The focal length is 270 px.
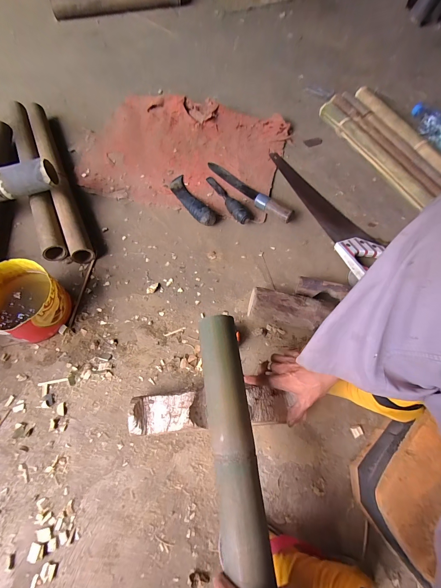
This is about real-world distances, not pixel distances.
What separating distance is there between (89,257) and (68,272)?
0.208ft

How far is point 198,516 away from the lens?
0.448 meters

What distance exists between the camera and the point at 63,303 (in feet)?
1.837

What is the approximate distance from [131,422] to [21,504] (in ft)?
0.724

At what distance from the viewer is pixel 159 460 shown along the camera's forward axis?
47.9cm

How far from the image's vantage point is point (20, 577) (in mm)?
403

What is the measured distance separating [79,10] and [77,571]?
1921 mm

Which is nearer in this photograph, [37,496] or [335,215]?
[37,496]

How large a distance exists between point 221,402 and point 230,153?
0.713m

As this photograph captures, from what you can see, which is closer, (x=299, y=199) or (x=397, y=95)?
(x=299, y=199)

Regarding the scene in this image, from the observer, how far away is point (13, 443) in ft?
1.564

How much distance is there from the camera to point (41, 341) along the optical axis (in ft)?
1.849

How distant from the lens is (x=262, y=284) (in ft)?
2.087

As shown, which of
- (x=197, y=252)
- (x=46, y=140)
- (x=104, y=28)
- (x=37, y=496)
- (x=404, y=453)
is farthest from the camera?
(x=104, y=28)

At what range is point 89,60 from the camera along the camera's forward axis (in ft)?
3.710

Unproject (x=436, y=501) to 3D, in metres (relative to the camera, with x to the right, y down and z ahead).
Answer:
(0.302, 0.289, 0.374)

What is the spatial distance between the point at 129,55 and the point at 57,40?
0.394m

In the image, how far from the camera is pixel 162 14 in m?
1.266

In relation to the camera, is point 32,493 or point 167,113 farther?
point 167,113

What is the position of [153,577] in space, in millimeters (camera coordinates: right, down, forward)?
(-104, 436, 411)

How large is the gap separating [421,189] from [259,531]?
80.7cm

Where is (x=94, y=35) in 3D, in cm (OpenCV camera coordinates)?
(-56.0, -114.6, 118.4)

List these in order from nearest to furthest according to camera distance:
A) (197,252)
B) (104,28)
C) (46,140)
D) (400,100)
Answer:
(197,252)
(46,140)
(400,100)
(104,28)
